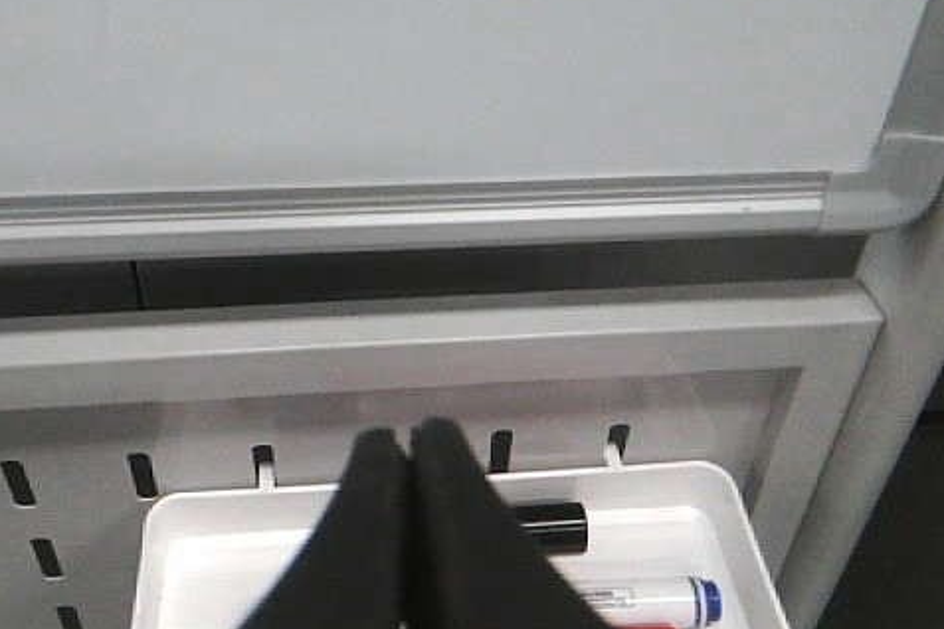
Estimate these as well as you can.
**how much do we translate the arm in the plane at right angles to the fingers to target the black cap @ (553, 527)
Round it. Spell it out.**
Five centimetres to the right, fourteen centimetres down.

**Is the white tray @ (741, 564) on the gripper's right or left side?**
Right.

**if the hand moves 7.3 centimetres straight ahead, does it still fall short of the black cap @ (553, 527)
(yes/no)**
Yes.

